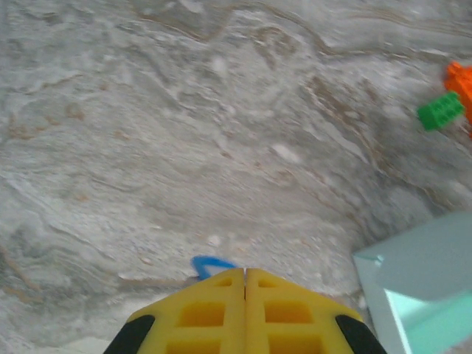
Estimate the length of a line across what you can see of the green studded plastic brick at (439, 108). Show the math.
Actual span: about 3.2 cm
Endpoints: (435, 99), (447, 123)
Apparent span = sqrt((447 - 435)^2 + (123 - 99)^2) = 27 px
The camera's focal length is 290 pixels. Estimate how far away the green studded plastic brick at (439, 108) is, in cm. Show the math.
Distance from the camera = focal length * actual span / apparent span = 290 * 3.2 / 27 = 34.4 cm
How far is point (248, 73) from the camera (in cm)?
29.9
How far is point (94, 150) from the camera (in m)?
0.25
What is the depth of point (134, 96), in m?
0.27
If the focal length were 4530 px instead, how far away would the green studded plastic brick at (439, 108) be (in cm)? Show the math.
Distance from the camera = focal length * actual span / apparent span = 4530 * 3.2 / 27 = 536.9 cm
